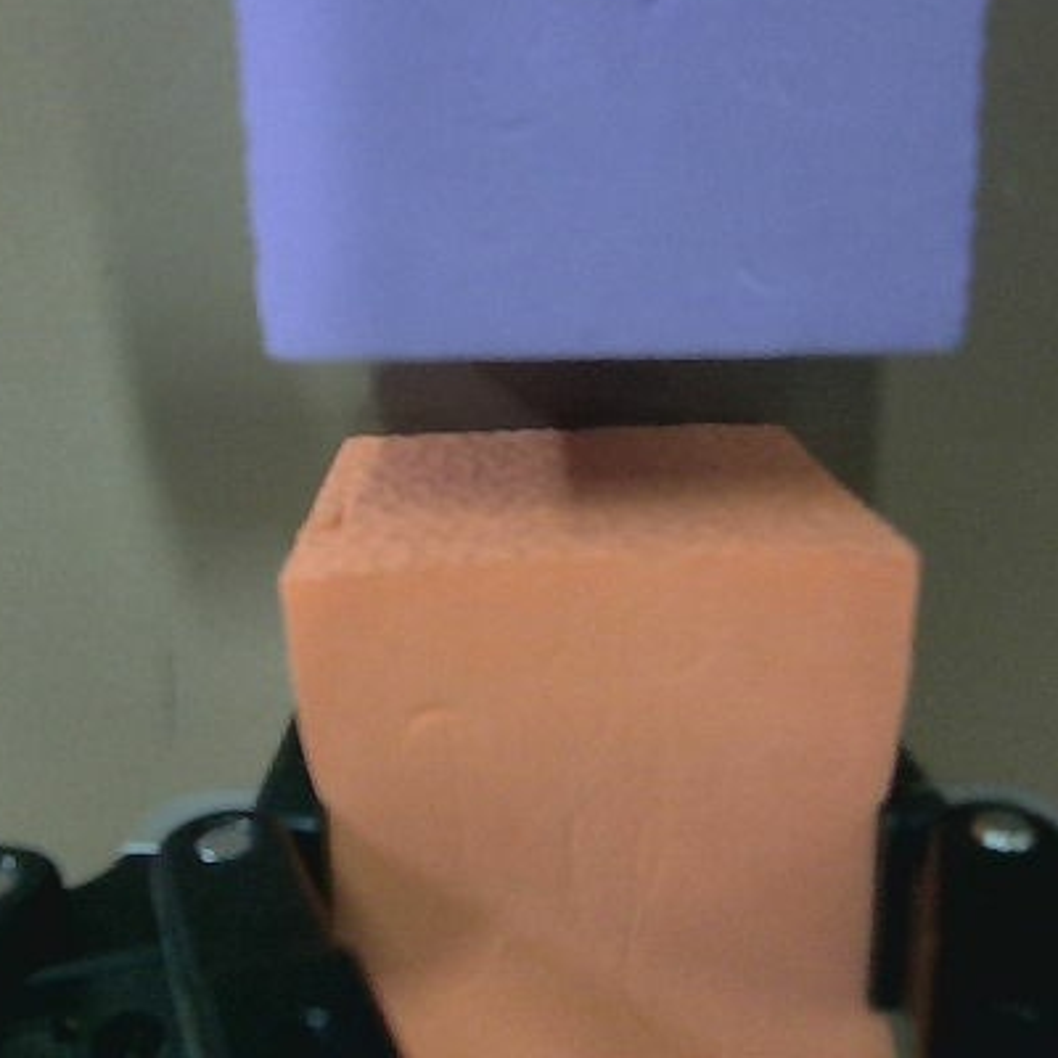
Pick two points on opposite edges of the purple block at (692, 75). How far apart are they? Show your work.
Actual size ~ 5.8 cm
Edges: (242, 75), (979, 75)
Apparent size = 979 - 242 = 737 px
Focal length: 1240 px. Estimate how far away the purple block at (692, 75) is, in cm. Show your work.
Depth = focal length * actual size / apparent size = 1240 * 5.8 / 737 = 9.8 cm
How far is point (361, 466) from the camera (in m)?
0.15
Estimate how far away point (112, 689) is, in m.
0.18
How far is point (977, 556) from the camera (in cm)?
17.4
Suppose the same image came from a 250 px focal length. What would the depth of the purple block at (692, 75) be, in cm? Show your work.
Depth = focal length * actual size / apparent size = 250 * 5.8 / 737 = 2.0 cm
